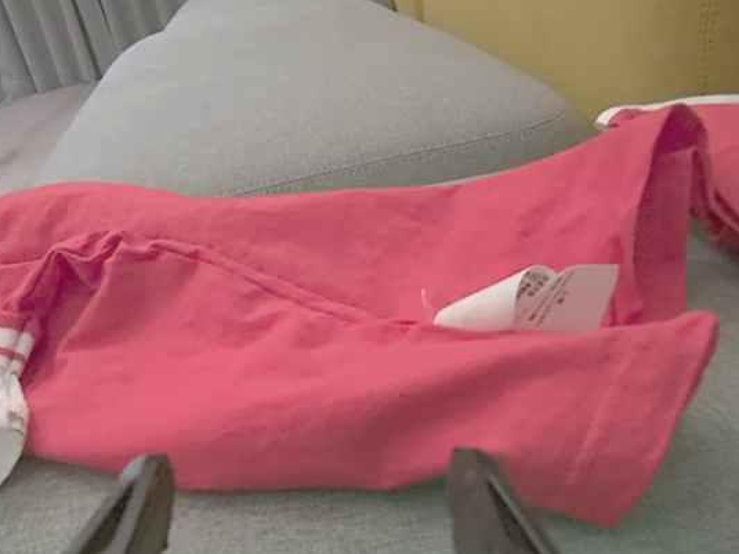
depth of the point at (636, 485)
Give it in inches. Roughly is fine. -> 6 in
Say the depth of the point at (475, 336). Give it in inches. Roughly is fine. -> 8 in
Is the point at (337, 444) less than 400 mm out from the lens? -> yes
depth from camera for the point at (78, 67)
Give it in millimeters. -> 3485 mm
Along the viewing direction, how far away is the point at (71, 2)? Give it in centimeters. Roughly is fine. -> 338 cm
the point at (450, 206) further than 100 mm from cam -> yes
